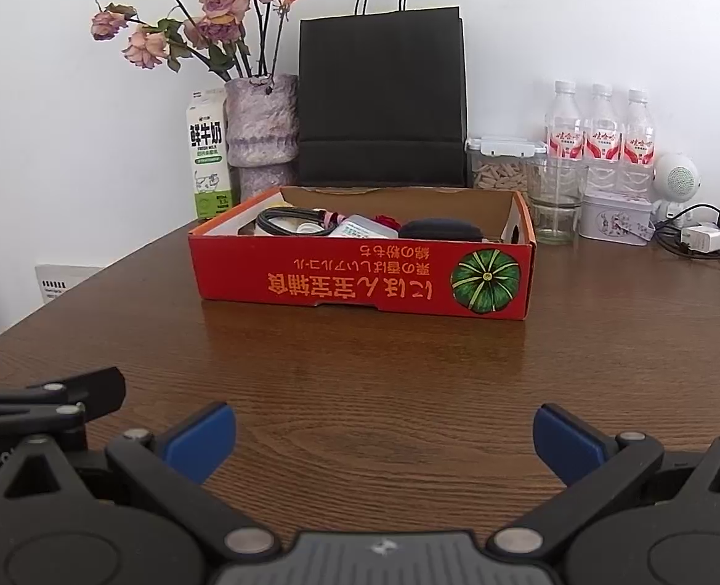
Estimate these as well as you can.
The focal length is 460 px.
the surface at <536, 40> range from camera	618 mm
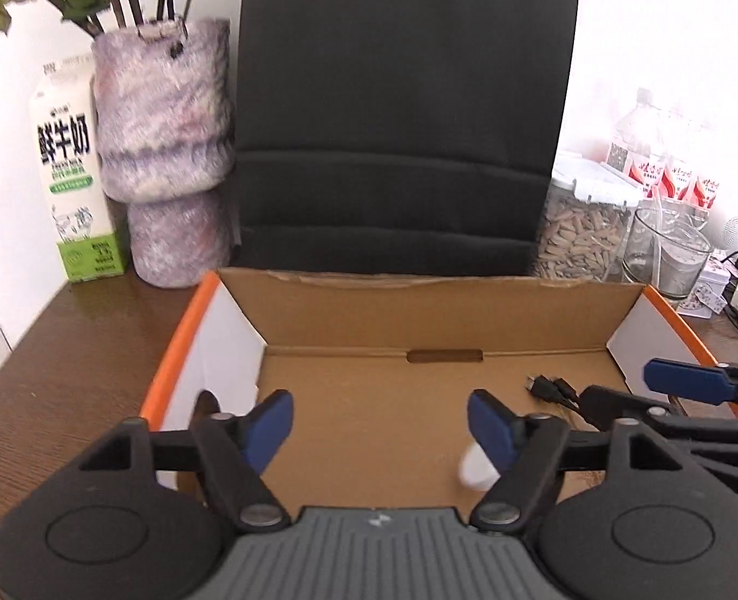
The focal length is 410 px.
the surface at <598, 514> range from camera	53 mm
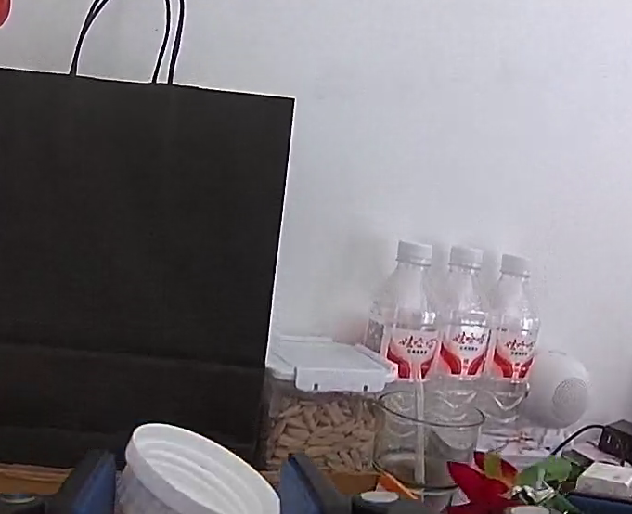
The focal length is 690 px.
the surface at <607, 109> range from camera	750 mm
